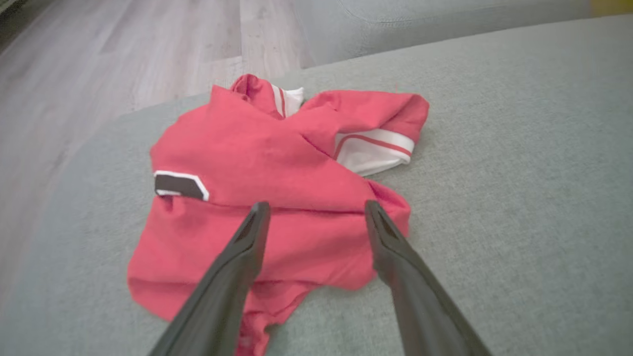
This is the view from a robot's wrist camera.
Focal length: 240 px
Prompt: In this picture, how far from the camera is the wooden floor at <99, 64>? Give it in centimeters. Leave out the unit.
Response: 114.2

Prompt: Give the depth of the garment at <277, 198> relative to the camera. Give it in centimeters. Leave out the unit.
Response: 15.5

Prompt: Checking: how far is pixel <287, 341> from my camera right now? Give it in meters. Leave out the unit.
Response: 0.150

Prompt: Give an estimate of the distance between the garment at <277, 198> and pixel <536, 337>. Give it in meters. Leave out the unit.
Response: 0.177

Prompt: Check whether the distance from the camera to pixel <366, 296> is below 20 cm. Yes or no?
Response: yes

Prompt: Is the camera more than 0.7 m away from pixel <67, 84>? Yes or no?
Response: yes

